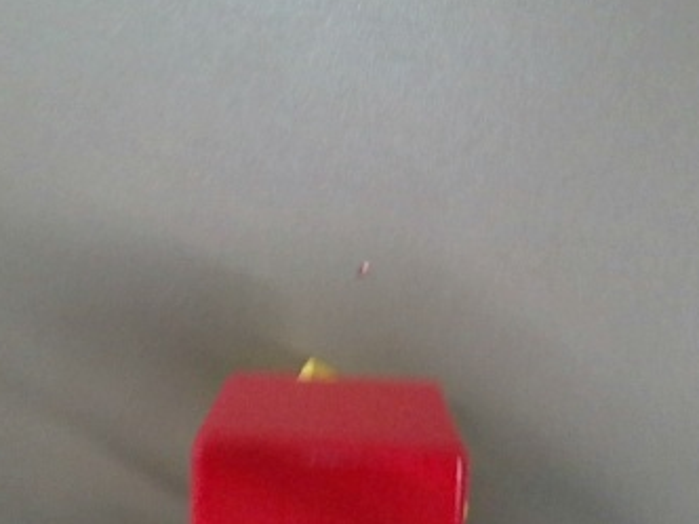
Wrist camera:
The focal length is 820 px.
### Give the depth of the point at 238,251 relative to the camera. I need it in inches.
9.3 in.

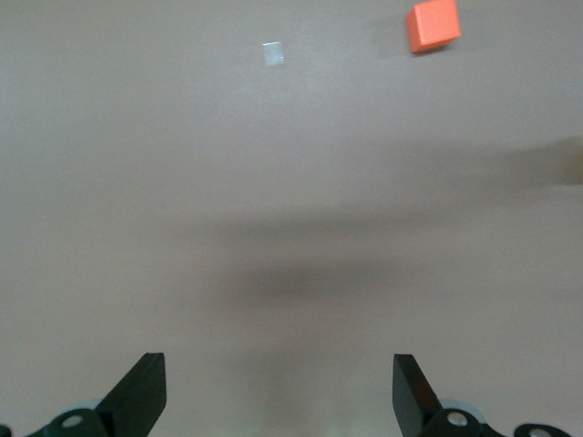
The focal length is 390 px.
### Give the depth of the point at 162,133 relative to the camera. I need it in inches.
22.2 in.

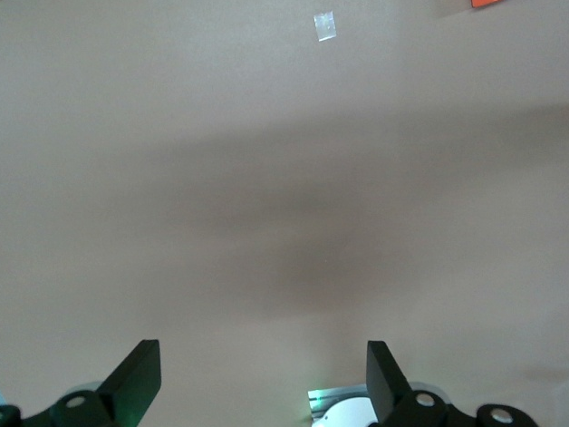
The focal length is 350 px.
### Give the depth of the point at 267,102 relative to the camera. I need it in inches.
18.9 in.

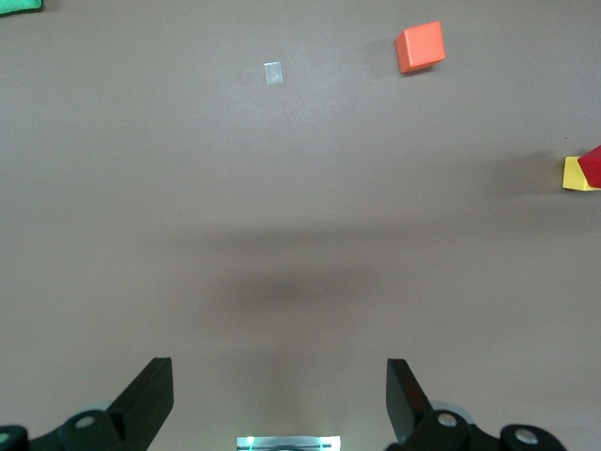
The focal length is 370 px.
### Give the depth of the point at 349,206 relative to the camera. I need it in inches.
23.0 in.

